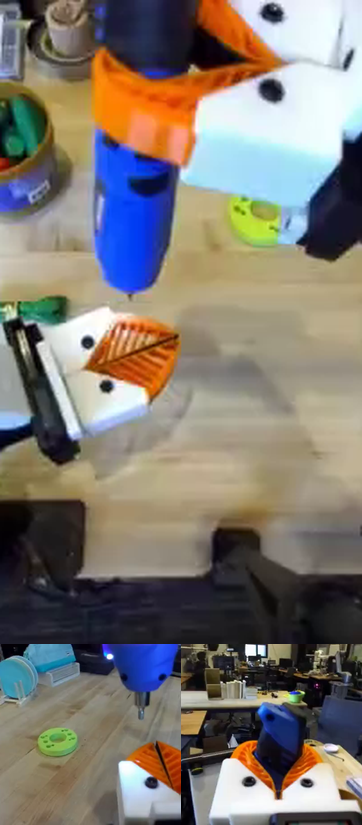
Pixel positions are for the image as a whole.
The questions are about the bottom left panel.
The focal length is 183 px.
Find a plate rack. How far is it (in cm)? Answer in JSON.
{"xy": [20, 702], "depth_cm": 56.6}
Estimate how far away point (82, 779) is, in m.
0.36
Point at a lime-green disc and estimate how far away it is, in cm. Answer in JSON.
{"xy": [58, 741], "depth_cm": 43.7}
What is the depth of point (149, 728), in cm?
52.1
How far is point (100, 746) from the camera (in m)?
0.44
